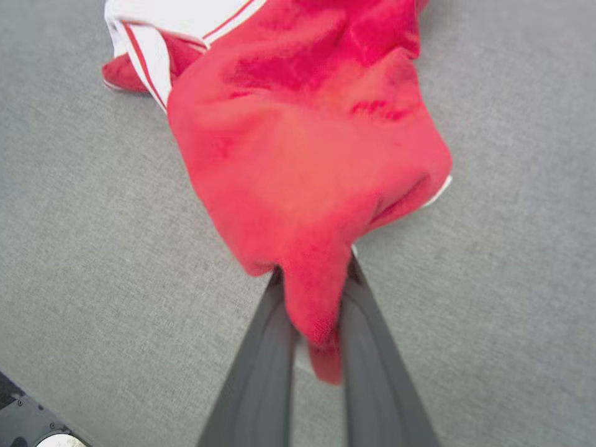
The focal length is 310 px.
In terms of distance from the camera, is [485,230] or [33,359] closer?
[485,230]

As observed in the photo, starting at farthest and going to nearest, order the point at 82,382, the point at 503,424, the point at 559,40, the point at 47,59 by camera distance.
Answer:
the point at 47,59
the point at 559,40
the point at 82,382
the point at 503,424

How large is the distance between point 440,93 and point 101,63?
0.258m

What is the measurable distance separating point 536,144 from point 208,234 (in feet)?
0.726

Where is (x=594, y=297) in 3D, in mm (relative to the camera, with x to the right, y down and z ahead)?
(172, 43, 162)

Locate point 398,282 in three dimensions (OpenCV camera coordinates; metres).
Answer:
(0.058, 0.034, 0.174)

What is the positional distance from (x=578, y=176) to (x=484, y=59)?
4.15 inches

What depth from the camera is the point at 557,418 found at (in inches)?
5.96

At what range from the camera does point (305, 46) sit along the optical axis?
0.183 meters

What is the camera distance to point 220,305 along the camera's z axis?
0.185 m

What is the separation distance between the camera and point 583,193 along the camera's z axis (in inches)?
7.03

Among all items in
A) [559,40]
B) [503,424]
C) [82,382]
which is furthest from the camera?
[559,40]

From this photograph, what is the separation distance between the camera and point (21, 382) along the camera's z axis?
0.202 meters

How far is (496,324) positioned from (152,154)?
9.48 inches

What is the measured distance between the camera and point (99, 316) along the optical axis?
19.6 cm

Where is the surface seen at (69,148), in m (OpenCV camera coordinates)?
(-0.165, -0.055, 0.223)

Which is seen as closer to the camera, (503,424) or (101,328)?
(503,424)

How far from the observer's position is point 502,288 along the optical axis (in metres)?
0.168

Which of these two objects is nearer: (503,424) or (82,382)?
(503,424)

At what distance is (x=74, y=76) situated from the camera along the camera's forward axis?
238mm

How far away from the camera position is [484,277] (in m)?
0.170

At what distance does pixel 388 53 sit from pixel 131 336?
0.789ft

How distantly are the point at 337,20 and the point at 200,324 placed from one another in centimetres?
20.7
